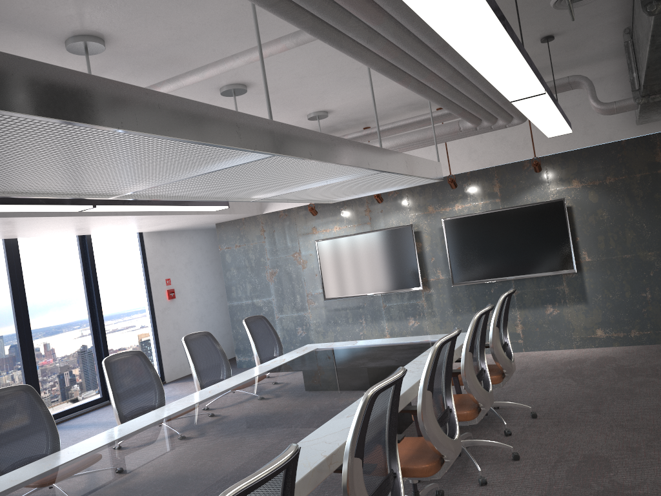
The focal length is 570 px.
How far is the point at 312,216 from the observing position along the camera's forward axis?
9.08 m

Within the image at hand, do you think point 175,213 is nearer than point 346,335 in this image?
Yes

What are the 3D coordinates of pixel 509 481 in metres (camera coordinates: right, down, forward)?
(1.21, 1.58, 3.87)

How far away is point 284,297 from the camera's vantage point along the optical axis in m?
9.40

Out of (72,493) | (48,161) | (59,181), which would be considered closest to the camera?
(48,161)

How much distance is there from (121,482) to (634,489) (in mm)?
2980

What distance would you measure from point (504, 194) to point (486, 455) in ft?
13.8

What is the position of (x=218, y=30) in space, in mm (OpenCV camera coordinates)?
(-775, -1502, 3959)

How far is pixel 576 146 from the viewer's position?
286 inches

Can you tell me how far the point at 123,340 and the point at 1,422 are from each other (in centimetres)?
550

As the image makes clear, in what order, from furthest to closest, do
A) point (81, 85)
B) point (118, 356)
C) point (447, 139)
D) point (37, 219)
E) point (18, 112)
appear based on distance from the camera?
point (447, 139) → point (37, 219) → point (118, 356) → point (81, 85) → point (18, 112)

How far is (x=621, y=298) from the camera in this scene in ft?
23.4

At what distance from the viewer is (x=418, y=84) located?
13.6 feet

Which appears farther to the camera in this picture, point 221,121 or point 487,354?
point 487,354

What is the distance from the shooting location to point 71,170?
286 centimetres

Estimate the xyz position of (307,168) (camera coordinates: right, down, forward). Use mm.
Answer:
(-158, -550, 3951)

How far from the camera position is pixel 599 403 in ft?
17.0

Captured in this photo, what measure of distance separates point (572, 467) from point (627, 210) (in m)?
4.20

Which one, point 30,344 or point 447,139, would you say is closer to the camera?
point 447,139

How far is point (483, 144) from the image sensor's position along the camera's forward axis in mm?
7793

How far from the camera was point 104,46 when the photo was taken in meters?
3.83

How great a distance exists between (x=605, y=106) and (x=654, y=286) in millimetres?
2454

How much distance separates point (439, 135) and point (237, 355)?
18.2 ft
